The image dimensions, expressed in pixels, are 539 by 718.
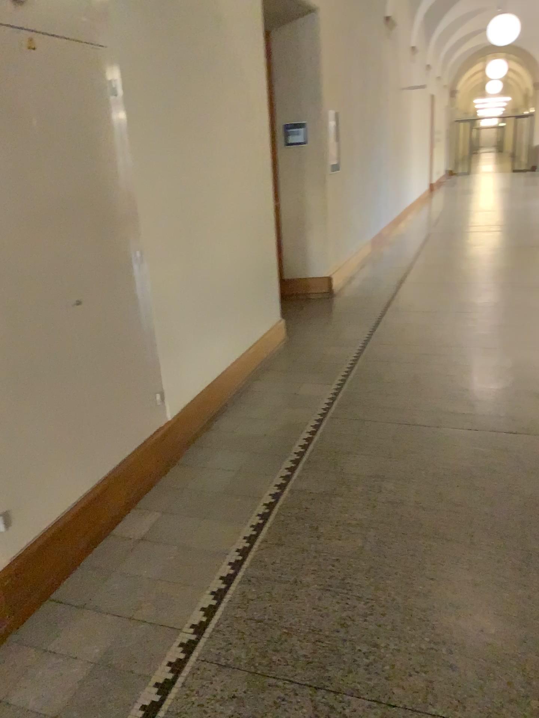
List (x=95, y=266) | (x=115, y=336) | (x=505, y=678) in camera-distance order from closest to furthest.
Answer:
(x=505, y=678) < (x=95, y=266) < (x=115, y=336)

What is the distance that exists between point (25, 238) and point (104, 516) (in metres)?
1.19

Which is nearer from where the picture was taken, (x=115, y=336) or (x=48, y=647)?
(x=48, y=647)

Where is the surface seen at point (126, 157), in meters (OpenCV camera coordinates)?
(-0.61, -0.83, 2.55)

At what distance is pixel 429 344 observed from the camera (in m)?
4.53

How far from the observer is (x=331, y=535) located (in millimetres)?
2422

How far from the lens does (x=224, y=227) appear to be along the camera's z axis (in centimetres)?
359

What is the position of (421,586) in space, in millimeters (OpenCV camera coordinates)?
(540, 831, 2102)

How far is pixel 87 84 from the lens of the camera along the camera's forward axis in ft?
7.45

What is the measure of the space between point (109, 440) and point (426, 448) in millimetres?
1576

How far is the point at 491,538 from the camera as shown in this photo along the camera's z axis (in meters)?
2.33

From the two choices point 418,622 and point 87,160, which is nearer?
point 418,622

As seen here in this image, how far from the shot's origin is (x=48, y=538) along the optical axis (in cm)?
218

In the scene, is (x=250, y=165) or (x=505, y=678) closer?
(x=505, y=678)

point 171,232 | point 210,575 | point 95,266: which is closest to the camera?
point 210,575

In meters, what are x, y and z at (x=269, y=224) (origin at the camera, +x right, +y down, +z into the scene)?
(0.01, -0.92, 4.30)

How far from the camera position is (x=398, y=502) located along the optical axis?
261cm

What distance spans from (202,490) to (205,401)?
2.29ft

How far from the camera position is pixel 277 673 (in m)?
1.79

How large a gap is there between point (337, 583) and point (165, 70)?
2383 millimetres

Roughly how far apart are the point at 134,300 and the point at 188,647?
57.7 inches

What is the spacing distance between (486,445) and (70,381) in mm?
2048

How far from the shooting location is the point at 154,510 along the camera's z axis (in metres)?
2.66
